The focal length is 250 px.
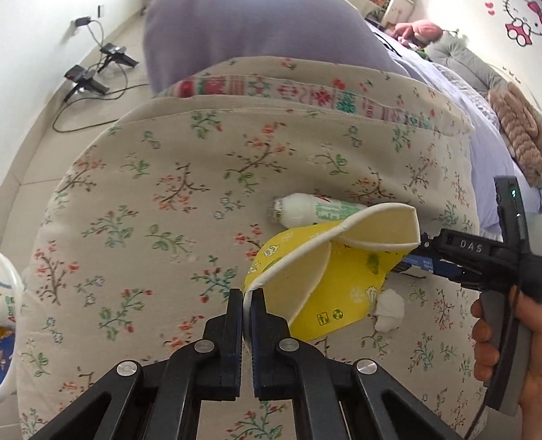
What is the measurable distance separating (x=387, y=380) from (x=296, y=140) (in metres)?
0.212

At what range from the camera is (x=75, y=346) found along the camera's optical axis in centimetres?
13.9

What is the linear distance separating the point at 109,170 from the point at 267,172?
0.581 feet

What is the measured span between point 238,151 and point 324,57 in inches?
5.07

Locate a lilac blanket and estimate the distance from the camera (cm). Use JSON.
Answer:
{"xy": [254, 35], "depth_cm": 19.0}

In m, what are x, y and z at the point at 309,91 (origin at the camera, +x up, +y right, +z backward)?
(0.120, 0.038, -0.212)

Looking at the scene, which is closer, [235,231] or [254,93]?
[254,93]

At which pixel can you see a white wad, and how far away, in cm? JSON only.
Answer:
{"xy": [391, 310], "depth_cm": 23.7}

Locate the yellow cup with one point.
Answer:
[320,279]

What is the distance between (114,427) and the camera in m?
0.035

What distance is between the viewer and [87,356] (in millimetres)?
140

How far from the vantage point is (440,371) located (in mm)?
223

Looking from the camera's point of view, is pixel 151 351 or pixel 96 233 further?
pixel 96 233

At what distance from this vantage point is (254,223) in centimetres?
25.7

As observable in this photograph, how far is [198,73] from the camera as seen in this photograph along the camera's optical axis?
8.24 inches

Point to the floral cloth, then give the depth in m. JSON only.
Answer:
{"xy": [157, 210], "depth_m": 0.231}

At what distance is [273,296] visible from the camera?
0.125m

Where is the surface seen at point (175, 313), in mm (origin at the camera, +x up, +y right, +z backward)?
(-77, -79, -186)

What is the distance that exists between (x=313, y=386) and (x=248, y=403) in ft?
0.493

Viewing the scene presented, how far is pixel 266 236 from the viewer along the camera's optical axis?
25.2 cm
